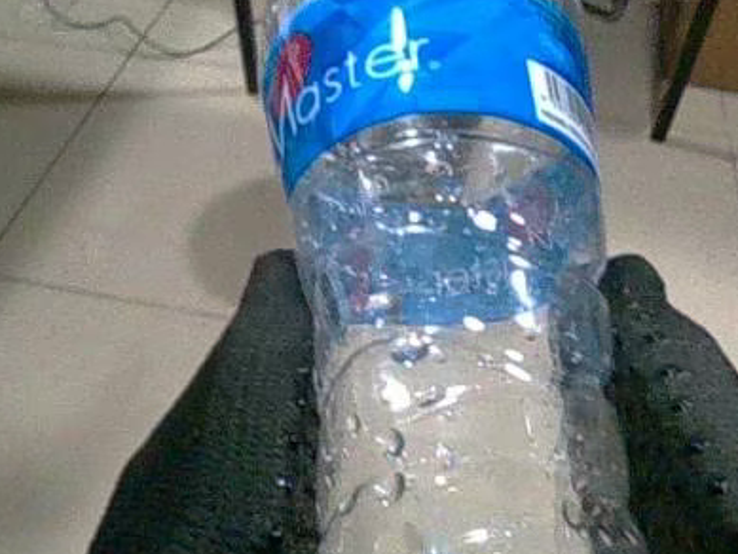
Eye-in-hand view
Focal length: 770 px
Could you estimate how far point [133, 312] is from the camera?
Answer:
99.6 cm
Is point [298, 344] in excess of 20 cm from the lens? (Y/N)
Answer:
N
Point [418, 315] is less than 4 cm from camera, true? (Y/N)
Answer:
N
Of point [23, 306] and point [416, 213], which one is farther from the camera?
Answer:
Point [23, 306]
